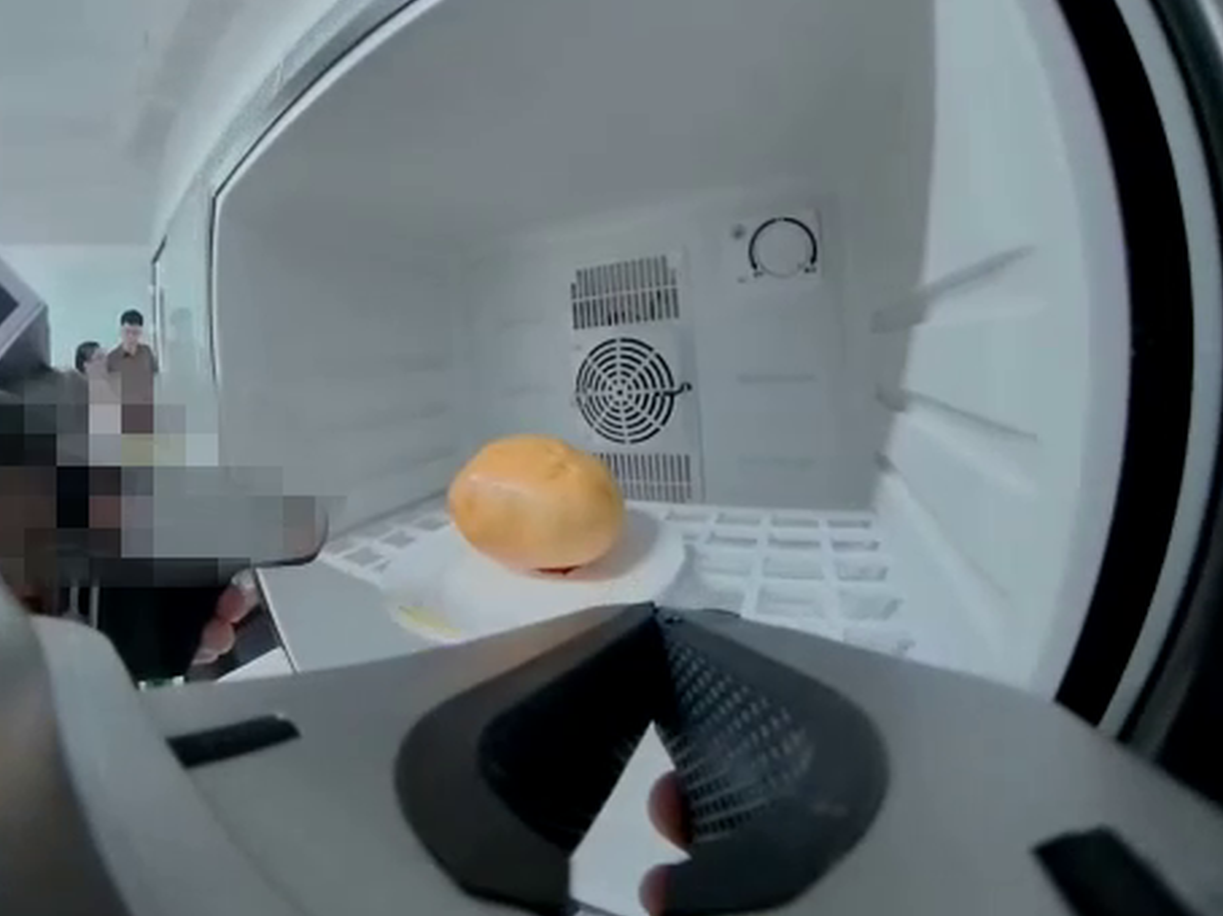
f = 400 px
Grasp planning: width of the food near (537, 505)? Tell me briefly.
The food near (537, 505): about 0.080 metres.
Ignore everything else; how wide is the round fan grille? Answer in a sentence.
I'd say 0.080 metres.
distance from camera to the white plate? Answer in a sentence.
It's roughly 0.183 metres from the lens.
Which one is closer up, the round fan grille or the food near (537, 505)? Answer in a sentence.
That would be the food.
